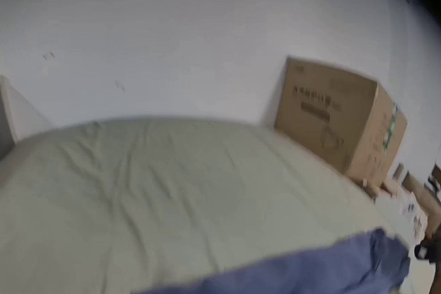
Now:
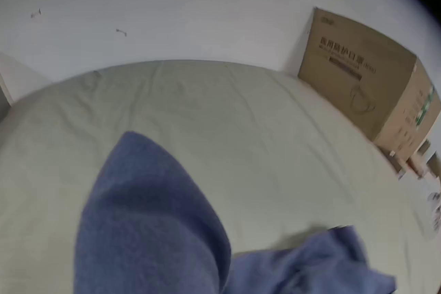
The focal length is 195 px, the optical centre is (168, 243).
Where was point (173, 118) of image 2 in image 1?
[166, 165]
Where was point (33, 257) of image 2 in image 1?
[33, 275]
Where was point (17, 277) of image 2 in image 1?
[15, 292]
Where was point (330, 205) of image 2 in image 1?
[308, 229]
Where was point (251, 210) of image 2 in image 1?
[238, 236]
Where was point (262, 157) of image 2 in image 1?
[244, 194]
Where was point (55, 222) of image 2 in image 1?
[59, 245]
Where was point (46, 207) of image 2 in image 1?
[50, 232]
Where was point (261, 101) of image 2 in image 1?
[241, 149]
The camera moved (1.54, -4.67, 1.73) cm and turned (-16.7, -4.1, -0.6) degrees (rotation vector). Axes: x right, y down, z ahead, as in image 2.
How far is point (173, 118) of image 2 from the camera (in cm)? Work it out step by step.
Match in image 1: (166, 165)
Lens distortion: too large to triangulate
Depth ≈ 34.7 cm
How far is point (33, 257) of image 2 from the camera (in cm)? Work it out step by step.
Match in image 1: (33, 275)
Lens distortion: too large to triangulate
Depth ≈ 22.6 cm
